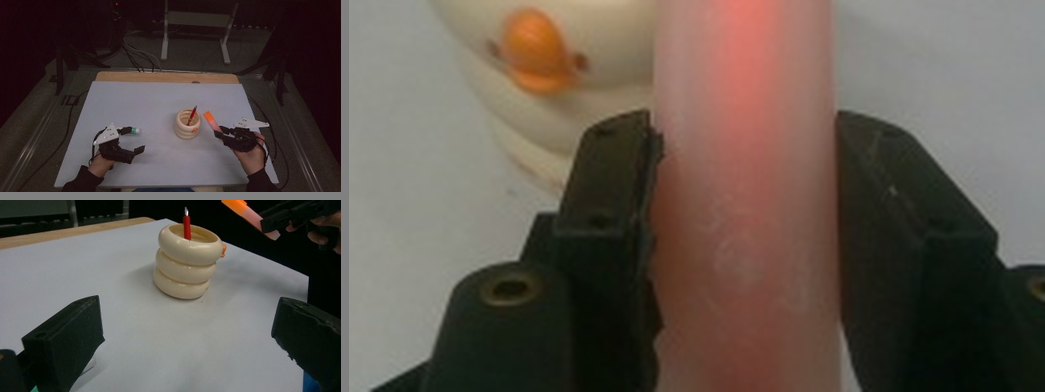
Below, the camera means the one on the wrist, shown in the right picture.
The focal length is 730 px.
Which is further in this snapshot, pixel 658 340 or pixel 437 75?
pixel 437 75

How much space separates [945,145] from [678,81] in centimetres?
19.0

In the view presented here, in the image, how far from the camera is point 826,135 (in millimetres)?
88

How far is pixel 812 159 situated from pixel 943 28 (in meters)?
0.22

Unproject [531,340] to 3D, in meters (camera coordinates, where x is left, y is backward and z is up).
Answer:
(0.014, -0.063, -0.012)

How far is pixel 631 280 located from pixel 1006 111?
223 mm

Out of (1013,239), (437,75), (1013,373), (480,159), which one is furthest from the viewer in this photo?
(437,75)

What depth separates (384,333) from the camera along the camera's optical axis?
22.9 centimetres

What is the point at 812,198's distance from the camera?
87 millimetres

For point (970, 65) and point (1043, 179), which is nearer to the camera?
point (1043, 179)

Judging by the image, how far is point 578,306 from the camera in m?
0.07

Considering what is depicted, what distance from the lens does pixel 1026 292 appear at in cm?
7.2

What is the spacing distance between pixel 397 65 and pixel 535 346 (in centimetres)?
25.7

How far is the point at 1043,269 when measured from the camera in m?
0.07

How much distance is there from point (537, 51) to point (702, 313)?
0.10 metres

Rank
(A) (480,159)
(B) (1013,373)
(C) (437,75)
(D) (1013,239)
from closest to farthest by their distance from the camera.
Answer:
(B) (1013,373)
(D) (1013,239)
(A) (480,159)
(C) (437,75)

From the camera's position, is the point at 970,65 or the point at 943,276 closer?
the point at 943,276

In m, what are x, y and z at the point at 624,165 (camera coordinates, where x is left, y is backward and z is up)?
(0.008, -0.082, 0.004)

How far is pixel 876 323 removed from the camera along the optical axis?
0.08 meters

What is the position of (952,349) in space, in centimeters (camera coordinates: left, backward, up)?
(-2.6, -7.7, -1.6)

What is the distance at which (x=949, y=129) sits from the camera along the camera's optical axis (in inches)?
10.11

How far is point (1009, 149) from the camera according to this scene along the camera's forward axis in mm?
251

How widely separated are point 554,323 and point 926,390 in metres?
0.04
